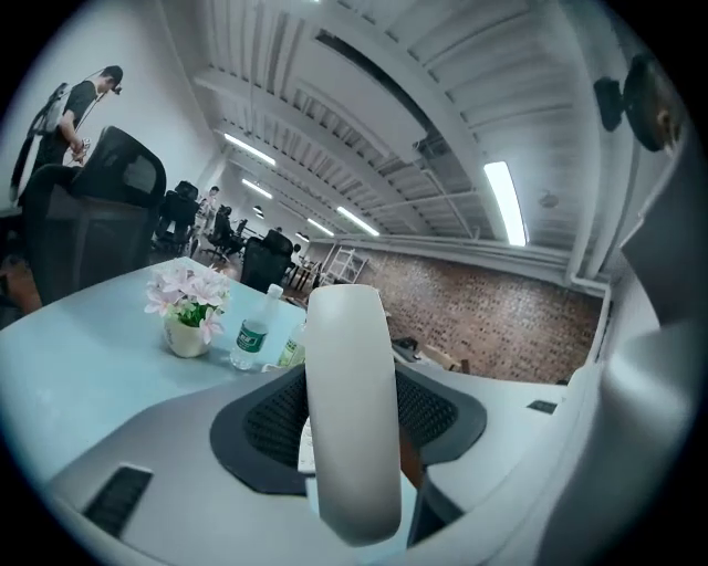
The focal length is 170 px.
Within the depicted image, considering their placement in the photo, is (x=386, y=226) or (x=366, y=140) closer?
(x=366, y=140)

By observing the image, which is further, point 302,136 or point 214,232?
point 214,232

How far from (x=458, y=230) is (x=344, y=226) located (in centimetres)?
344.3

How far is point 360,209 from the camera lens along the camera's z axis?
15.341ft

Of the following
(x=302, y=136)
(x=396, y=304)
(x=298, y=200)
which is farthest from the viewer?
(x=298, y=200)

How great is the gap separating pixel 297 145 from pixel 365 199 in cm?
206.7

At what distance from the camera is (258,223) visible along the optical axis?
4.732 m

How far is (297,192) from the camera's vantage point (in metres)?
4.740

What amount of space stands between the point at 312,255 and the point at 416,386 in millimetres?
5548

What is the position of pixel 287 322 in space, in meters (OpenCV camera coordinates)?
(-0.319, 0.192, 0.749)

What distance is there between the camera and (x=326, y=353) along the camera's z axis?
0.298ft

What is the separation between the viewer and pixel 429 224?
3.695 meters

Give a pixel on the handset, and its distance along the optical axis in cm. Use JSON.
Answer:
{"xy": [352, 420], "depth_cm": 7.5}

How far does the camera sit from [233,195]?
13.507 feet

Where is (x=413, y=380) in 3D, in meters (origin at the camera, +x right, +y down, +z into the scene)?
(0.029, 0.049, 0.073)

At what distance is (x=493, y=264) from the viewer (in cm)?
238.3

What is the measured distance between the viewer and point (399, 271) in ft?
14.336

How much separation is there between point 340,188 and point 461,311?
406.7cm
